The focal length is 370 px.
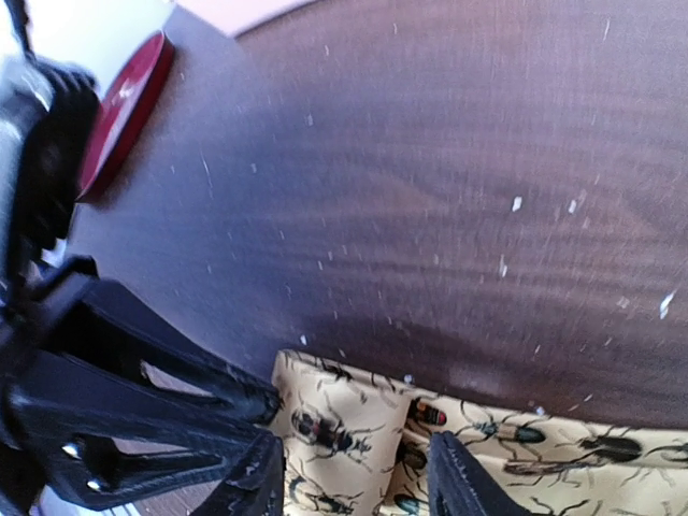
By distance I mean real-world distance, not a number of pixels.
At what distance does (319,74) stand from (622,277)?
0.201 metres

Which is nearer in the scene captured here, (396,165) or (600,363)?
(600,363)

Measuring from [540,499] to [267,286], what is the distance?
157 millimetres

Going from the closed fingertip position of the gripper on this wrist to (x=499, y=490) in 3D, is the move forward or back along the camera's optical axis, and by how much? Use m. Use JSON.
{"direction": "back", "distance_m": 0.032}

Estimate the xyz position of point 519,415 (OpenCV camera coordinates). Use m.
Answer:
(0.056, 0.052, 0.103)

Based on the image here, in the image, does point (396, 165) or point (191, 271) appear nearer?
point (396, 165)

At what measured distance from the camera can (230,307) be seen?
0.200m

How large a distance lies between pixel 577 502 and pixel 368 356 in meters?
0.098

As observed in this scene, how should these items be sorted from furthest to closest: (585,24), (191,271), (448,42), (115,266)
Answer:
(115,266) → (191,271) → (448,42) → (585,24)

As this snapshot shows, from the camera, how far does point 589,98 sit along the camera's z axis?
11.8cm

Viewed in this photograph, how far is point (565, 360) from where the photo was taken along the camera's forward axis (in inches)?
4.09

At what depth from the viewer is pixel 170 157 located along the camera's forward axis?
12.01 inches

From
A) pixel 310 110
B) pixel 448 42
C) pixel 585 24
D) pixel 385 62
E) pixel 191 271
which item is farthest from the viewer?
pixel 191 271

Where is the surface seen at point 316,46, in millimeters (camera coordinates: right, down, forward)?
(-23, -146, 226)

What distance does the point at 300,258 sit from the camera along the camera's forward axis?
0.180m

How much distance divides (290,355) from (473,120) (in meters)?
0.122

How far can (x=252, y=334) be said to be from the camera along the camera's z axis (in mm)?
185

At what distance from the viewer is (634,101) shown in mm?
106

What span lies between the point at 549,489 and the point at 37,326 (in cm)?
17.2

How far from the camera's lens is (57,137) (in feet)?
0.221

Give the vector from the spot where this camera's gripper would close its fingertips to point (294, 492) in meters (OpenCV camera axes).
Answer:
(-0.021, 0.027, 0.015)

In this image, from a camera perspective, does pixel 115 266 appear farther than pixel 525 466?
Yes

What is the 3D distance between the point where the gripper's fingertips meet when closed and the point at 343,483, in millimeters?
22

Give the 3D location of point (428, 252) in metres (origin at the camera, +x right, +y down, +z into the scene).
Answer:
(0.032, -0.001, 0.143)

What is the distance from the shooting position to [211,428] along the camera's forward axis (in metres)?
0.092

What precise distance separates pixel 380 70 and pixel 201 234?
0.157 metres

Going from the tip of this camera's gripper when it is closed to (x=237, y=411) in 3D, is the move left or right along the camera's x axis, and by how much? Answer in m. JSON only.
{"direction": "left", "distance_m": 0.043}
